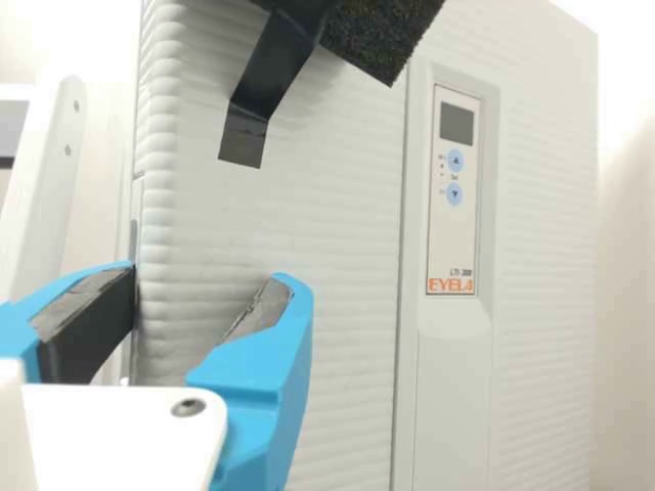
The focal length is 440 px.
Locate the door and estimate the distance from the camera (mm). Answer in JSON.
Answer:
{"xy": [287, 204], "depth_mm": 140}

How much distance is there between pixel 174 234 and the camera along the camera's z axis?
121 millimetres

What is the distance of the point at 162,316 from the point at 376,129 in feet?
0.312

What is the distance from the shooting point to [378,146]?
160 mm

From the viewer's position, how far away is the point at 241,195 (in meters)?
0.132

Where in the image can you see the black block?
(384,32)

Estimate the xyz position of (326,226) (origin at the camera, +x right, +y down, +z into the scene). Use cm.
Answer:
(-0.2, -0.6, 14.8)

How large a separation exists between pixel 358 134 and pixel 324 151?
16 millimetres

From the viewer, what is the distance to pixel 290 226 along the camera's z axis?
0.461ft

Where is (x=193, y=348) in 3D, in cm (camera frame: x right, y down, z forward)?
(-3.8, 2.9, 12.4)

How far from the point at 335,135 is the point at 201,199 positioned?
0.168 feet

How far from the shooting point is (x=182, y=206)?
123mm

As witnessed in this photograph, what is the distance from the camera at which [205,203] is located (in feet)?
0.414

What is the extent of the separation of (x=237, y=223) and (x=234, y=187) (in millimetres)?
11

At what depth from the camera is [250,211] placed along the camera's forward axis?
0.133 meters

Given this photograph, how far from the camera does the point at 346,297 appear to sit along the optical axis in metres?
0.152
